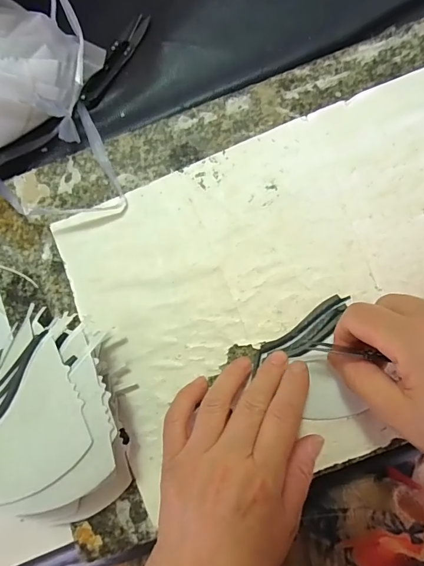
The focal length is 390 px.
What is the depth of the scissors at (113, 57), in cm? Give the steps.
Edges: (145, 16), (84, 105)
Actual span across the line of sight ≈ 9.6 cm
Span in pixels = √((145 − 84)² + (105 − 16)²) = 108 px
Depth = focal length × actual span ÷ span in pixels = 390 × 9.6 ÷ 108 = 34.7 cm
